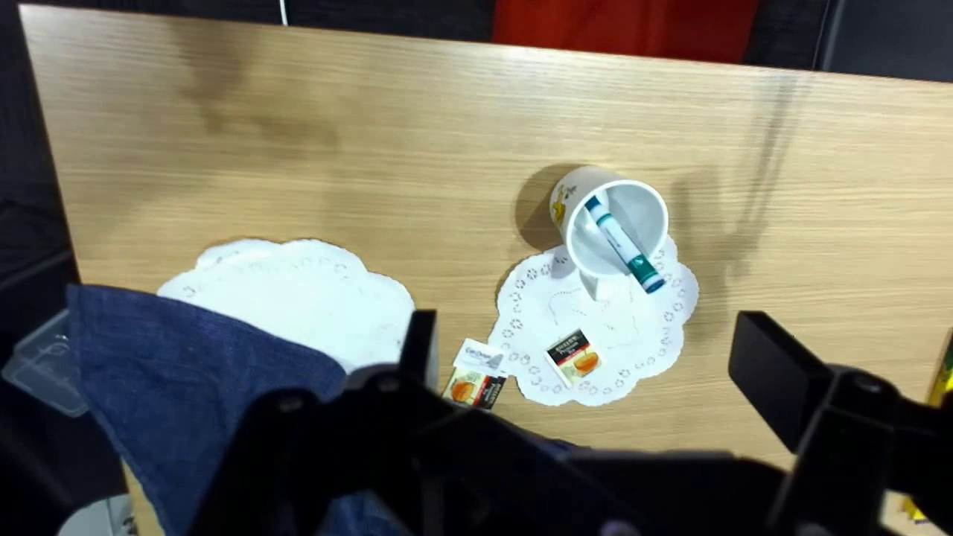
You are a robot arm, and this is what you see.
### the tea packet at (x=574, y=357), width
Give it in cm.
I'd put it at 4.8 centimetres.

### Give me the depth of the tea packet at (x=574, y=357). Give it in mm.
The depth is 640 millimetres.

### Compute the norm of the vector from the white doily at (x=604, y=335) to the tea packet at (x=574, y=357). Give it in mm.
43 millimetres

